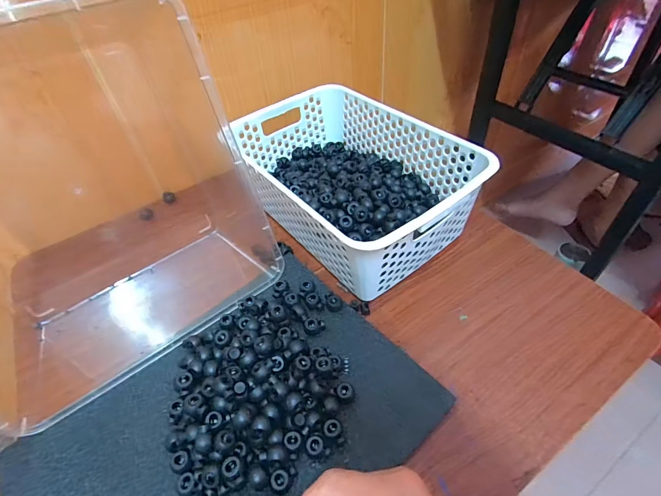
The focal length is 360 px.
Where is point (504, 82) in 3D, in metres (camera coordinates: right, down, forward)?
(0.445, -0.425, 0.926)

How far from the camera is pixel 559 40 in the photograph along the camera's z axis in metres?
0.640

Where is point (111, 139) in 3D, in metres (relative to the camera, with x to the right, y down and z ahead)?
(-0.304, -0.151, 0.502)

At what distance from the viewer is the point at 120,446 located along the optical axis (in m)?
0.324

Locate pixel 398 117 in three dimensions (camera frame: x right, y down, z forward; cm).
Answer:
(8.9, -17.1, 47.1)

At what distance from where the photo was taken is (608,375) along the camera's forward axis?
1.110ft

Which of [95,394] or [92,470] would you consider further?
[95,394]

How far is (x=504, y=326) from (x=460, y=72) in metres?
0.598

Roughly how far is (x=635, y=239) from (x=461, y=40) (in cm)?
80.8

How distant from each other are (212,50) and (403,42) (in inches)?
13.74

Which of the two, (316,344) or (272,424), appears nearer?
(272,424)

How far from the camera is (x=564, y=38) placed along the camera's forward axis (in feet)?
2.070

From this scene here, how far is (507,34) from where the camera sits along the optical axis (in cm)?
65.4

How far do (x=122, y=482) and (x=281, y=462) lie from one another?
0.138m

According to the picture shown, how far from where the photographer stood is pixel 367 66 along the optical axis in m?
0.637

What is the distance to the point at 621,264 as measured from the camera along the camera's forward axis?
102.3cm

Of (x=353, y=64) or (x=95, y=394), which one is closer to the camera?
(x=95, y=394)

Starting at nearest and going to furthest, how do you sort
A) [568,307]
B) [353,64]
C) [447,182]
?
[568,307], [447,182], [353,64]

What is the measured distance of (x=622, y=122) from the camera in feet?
1.849

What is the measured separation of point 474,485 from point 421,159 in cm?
35.8

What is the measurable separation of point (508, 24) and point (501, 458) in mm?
691

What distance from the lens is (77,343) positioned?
40.7 cm

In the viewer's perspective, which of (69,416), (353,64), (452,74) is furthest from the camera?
(452,74)
